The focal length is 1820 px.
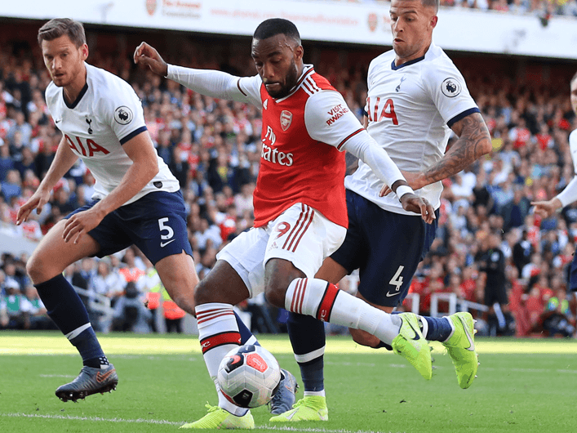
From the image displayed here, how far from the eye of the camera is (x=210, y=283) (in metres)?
9.90

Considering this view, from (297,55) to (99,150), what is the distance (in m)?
2.48

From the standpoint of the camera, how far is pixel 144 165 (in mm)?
11193

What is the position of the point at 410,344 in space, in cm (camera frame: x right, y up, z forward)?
(62, -65, 920)

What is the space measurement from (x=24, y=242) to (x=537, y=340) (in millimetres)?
10170

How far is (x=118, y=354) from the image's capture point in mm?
21963

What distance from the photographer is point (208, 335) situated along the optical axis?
996cm

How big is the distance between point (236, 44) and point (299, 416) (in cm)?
4519

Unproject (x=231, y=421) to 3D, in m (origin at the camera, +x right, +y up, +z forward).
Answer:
(-0.31, -1.10, 9.69)

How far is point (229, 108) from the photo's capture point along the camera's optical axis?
4581 centimetres

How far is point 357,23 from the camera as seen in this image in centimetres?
5204

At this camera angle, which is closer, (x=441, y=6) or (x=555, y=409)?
(x=555, y=409)

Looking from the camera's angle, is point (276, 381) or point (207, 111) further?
point (207, 111)

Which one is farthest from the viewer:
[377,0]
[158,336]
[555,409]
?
[377,0]

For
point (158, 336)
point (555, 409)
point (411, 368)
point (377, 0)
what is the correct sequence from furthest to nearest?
point (377, 0), point (158, 336), point (411, 368), point (555, 409)

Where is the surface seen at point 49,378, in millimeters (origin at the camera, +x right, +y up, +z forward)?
(-2081, -1410, 15799)

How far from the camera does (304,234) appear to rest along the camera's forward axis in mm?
9649

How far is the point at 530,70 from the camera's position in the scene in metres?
64.7

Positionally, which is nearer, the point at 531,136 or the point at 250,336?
the point at 250,336

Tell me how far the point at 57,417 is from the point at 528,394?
550 centimetres

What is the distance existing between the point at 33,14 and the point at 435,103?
113ft

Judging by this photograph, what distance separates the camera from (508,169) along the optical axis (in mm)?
49299

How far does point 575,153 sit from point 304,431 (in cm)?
885
